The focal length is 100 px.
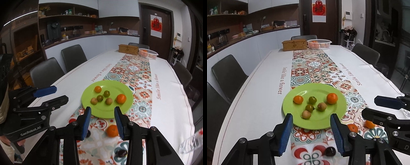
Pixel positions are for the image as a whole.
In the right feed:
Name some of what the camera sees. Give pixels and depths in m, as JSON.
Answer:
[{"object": "dark fruit", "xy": [330, 151], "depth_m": 0.184}, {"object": "wicker box", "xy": [294, 44], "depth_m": 0.965}, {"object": "green plate", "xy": [325, 124], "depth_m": 0.254}]

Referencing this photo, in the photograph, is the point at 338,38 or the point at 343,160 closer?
the point at 343,160

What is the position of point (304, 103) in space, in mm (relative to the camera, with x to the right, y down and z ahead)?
(-15, 73, 348)

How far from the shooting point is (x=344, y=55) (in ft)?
2.69

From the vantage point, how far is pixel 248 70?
131.4 centimetres

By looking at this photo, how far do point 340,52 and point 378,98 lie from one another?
0.85 meters

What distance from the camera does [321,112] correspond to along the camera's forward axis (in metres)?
0.31

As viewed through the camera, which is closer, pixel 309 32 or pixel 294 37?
pixel 294 37

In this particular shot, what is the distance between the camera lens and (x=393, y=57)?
106.3cm

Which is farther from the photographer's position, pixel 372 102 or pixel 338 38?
pixel 338 38

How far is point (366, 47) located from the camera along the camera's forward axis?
74.4cm

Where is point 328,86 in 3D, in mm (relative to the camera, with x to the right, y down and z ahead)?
(81, 16, 401)

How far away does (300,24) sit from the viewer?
1.86m

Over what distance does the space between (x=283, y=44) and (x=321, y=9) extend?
1.73 meters

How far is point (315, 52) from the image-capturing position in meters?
0.89

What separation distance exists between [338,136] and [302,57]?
763 millimetres

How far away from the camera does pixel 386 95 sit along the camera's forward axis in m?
0.36

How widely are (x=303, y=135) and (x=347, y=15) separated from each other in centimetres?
252.6
